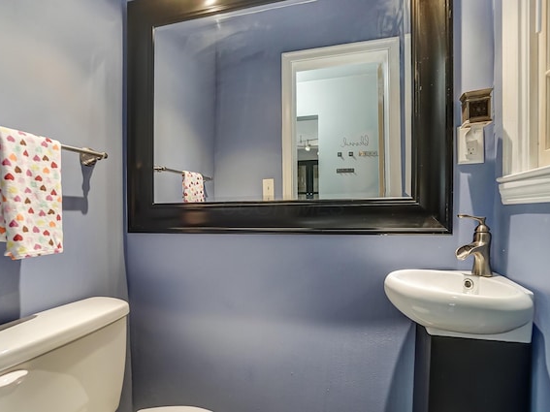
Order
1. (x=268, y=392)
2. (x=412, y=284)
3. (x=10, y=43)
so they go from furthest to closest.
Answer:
(x=268, y=392), (x=10, y=43), (x=412, y=284)

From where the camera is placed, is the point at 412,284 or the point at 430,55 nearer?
the point at 412,284

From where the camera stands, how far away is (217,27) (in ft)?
4.12

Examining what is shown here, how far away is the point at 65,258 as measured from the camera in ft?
3.43

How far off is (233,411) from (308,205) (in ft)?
2.84

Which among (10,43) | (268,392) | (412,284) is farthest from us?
(268,392)

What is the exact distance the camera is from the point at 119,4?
129 centimetres

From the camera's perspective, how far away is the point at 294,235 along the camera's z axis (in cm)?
111

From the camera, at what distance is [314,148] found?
3.73 ft

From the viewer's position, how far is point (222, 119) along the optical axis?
127 cm

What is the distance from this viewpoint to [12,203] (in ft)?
2.59

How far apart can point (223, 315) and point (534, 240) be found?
103cm

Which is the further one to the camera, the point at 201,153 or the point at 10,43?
the point at 201,153

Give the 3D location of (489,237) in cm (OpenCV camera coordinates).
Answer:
(63, 9, 85)

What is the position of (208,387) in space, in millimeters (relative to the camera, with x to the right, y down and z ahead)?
(-268, 730, 1196)

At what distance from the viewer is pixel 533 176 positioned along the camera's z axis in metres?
0.65

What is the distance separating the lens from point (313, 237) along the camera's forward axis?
1.09 m

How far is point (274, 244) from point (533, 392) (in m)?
0.82

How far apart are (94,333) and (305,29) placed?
1309mm

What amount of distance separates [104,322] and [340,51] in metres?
1.26

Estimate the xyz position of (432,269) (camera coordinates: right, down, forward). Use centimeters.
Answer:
(52, 21, 97)

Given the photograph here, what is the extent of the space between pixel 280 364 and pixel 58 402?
681 mm

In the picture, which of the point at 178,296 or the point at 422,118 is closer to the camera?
the point at 422,118
